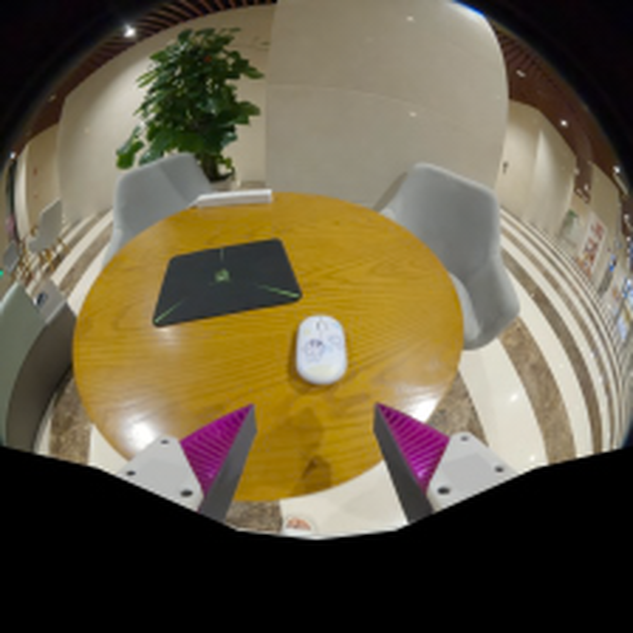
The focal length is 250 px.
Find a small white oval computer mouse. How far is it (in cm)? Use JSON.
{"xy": [320, 354], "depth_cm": 28.2}
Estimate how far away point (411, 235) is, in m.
0.58
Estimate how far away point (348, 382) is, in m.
0.29
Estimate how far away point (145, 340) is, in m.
0.31
